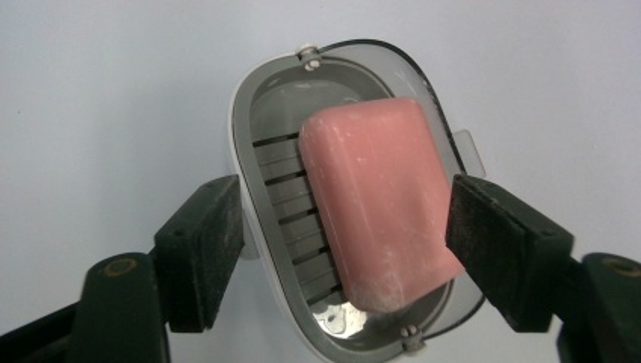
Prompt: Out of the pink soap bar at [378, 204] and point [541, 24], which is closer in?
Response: the pink soap bar at [378, 204]

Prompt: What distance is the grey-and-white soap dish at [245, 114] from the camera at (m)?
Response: 0.122 metres

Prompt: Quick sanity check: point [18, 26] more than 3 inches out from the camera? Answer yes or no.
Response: yes

